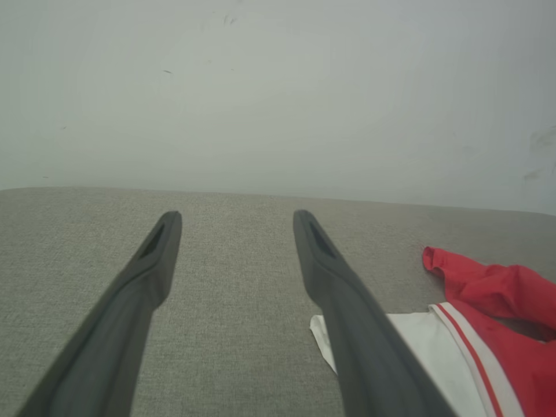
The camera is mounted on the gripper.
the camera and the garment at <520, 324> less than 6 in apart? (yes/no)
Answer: No
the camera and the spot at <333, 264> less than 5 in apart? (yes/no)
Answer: Yes
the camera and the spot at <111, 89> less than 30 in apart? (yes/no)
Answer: Yes
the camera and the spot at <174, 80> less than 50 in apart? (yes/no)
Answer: Yes
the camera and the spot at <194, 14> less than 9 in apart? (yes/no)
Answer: No
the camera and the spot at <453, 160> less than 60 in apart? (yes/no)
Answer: Yes
